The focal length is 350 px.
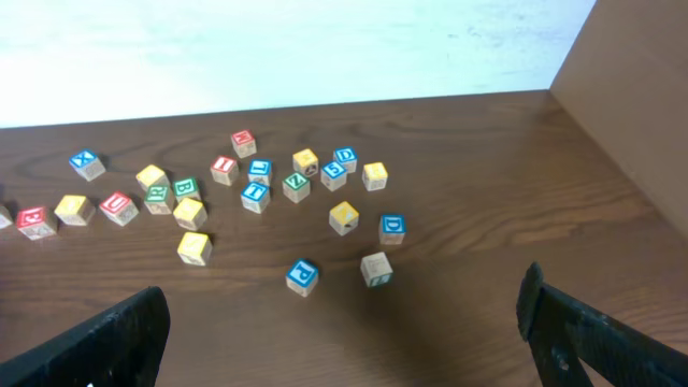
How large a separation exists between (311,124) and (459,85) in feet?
1.031

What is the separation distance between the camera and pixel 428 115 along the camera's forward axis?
679 mm

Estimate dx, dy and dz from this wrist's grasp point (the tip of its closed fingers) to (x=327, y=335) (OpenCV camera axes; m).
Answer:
(-0.016, 0.136, 0.318)

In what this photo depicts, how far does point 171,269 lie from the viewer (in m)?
0.451

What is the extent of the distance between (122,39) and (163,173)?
0.212 metres

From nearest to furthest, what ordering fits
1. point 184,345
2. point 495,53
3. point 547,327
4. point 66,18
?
point 547,327, point 184,345, point 66,18, point 495,53

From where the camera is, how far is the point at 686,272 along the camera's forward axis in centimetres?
49.6

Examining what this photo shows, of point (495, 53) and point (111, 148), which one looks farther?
point (495, 53)

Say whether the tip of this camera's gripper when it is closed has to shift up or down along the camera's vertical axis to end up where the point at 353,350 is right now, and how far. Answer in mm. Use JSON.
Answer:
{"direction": "down", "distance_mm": 150}

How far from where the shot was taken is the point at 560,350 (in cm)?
7.8

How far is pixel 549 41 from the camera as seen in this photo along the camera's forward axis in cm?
66.0

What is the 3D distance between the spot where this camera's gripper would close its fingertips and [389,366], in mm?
347

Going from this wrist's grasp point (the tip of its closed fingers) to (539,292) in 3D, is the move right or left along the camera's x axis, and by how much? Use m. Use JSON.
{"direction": "right", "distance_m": 0.049}

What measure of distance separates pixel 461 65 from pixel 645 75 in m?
0.286

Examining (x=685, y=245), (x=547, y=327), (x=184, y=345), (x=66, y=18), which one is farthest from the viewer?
(x=685, y=245)

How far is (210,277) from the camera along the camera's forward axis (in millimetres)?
447

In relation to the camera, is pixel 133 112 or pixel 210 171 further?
pixel 133 112

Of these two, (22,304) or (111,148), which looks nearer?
(22,304)

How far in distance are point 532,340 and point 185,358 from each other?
15.84 inches

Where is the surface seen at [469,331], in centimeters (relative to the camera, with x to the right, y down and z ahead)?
(15.8, 17.1, 42.6)

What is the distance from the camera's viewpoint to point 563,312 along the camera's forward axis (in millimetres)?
77

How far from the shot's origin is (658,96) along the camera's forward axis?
1.777 feet

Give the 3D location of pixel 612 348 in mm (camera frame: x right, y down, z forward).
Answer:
(51, 29, 64)

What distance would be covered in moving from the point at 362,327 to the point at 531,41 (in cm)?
60.4

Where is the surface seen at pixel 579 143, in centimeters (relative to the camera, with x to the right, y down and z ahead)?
(45.5, -9.2, 65.7)

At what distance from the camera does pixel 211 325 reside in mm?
412

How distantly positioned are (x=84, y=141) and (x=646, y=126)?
3.063ft
